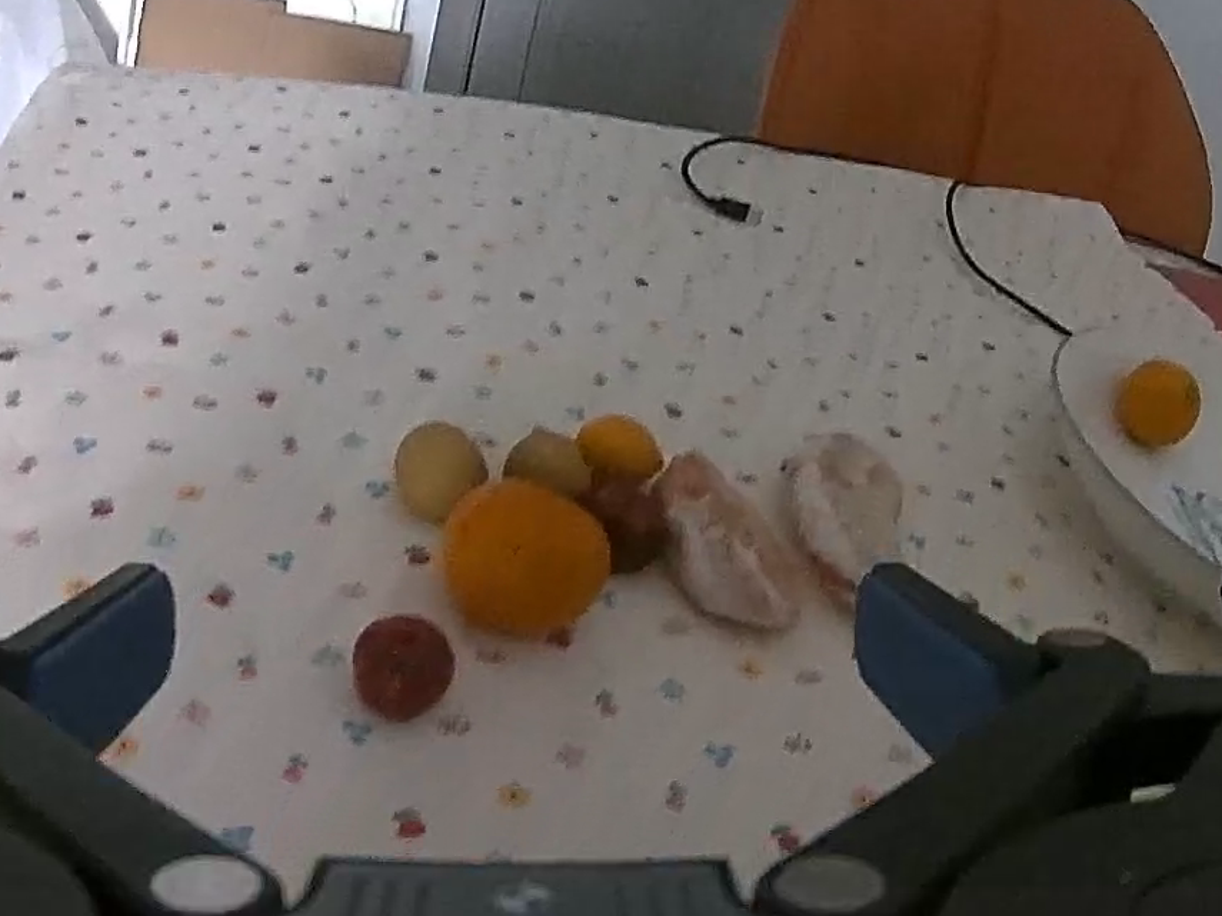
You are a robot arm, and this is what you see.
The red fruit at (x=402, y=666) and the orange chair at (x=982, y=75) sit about eighty-one centimetres from each other.
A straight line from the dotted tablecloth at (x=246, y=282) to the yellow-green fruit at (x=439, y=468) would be fourteen centimetres long.
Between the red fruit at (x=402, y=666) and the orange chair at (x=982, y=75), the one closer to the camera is the red fruit.
